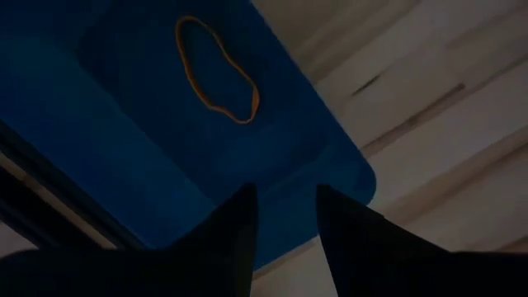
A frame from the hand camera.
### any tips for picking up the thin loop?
Pinch it gently on one side and lift slowly, since it's thin and looks flexible.

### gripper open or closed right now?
Open, with a gap between the fingers

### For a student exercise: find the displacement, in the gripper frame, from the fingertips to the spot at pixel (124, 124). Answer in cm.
Left: 11.2 centimeters / up: 0.8 centimeters / forward: 8.8 centimeters.

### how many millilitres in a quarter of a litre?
250 ml

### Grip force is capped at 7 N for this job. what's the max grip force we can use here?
The grip force is capped at 7 N.

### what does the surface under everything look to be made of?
It looks like wood, with visible grain and light and dark streaks.

